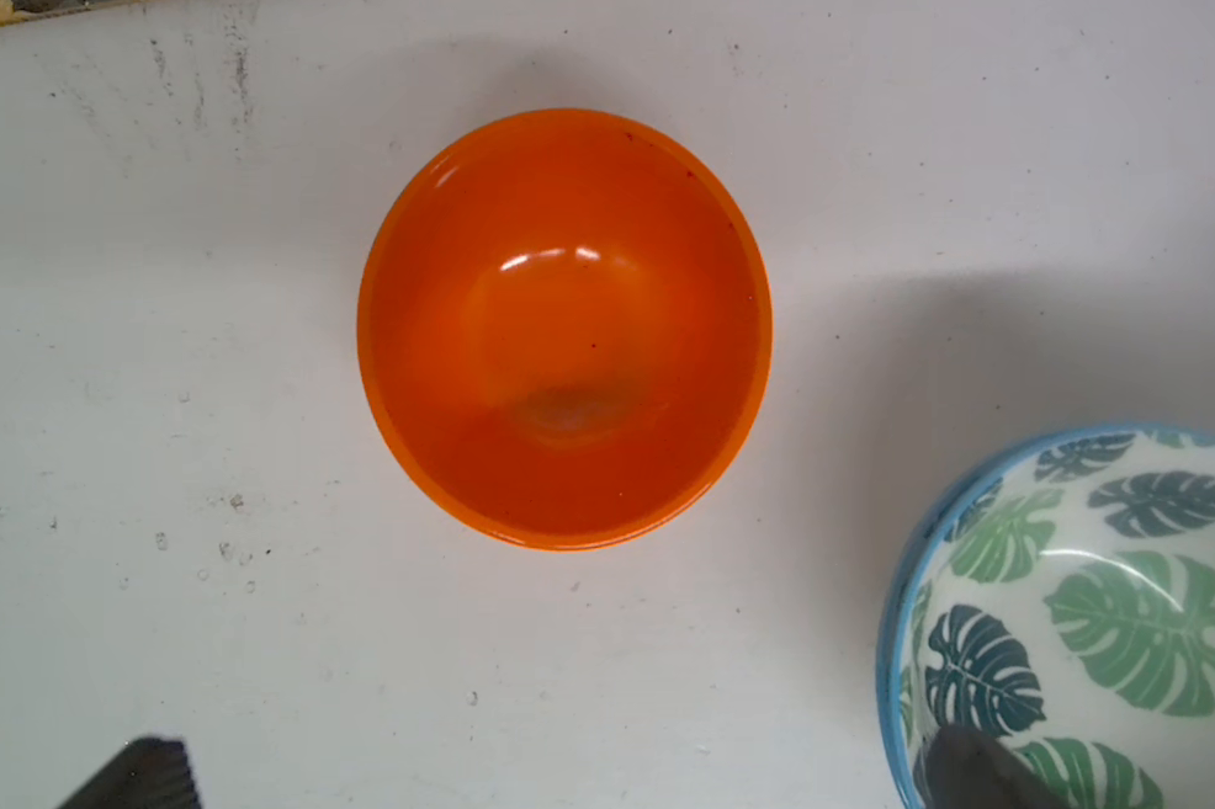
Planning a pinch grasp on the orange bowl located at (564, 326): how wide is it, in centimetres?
11.1
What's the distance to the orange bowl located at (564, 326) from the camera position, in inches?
10.6
